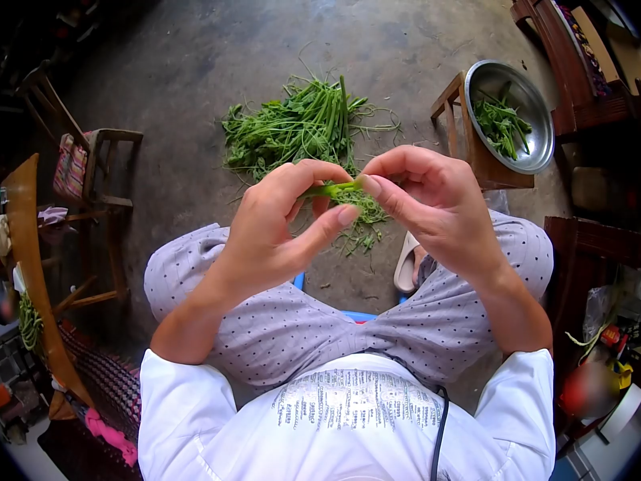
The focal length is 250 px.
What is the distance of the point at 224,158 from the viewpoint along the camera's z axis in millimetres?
773

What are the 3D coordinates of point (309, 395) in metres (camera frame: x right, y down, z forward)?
(-0.013, 0.176, 0.241)

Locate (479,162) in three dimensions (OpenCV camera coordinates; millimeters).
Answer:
(343, -168, 434)

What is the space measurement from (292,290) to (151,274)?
270 millimetres

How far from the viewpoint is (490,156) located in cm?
42.4

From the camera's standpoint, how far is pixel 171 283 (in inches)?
11.30

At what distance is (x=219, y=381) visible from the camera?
25.6 centimetres

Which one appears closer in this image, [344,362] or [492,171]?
[344,362]

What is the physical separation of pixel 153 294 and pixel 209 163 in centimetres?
64.1

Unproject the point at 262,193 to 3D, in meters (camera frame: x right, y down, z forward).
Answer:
(-0.042, -0.034, 0.172)

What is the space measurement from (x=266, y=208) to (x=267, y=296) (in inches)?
10.77

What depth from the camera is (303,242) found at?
18.0cm

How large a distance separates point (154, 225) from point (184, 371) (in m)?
0.821

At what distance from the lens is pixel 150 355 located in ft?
0.763

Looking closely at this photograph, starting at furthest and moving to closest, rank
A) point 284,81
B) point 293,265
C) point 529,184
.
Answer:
point 284,81
point 529,184
point 293,265

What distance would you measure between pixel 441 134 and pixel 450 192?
709 millimetres

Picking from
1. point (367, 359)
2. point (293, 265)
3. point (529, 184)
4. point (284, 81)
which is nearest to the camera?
point (293, 265)

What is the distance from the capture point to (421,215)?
156mm

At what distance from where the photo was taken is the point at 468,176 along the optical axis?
0.457 feet

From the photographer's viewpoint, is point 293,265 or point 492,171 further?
point 492,171

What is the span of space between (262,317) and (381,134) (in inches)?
24.91

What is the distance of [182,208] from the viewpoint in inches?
32.78

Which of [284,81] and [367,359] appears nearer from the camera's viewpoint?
[367,359]
